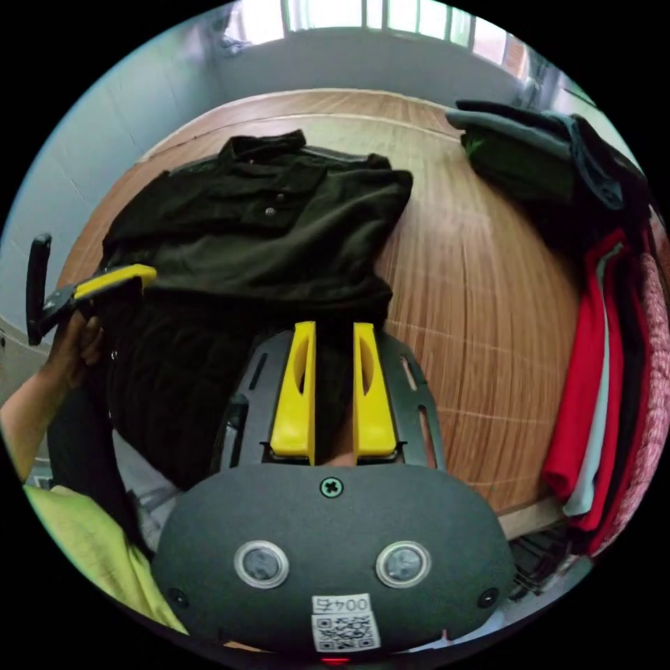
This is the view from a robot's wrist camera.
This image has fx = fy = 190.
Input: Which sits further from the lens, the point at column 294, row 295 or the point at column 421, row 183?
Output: the point at column 421, row 183
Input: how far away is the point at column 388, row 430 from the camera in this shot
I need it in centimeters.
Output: roughly 6.5 cm
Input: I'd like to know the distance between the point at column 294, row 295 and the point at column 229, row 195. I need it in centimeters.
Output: roughly 22.1 cm
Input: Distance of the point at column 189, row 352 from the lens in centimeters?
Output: roughly 17.3 cm
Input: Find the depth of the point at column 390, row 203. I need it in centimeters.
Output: roughly 19.7 cm
